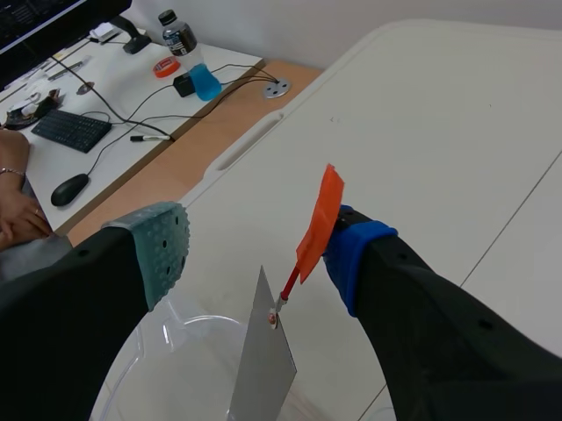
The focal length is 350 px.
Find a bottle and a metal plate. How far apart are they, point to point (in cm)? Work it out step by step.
Bottle: at (178, 35), depth ≈ 77.2 cm
Metal plate: at (274, 89), depth ≈ 84.0 cm
Gap across the image ≈ 23.8 cm
Depth gap = 84.0 − 77.2 = 6.8 cm
Distance = √(gap across the image² + depth gap²) = √(23.8² + 6.8²) = 24.8 cm
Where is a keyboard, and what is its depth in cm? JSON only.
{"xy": [76, 132], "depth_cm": 100.8}
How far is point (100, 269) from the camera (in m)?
0.09
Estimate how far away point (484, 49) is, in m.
0.37
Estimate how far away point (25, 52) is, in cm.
99.4
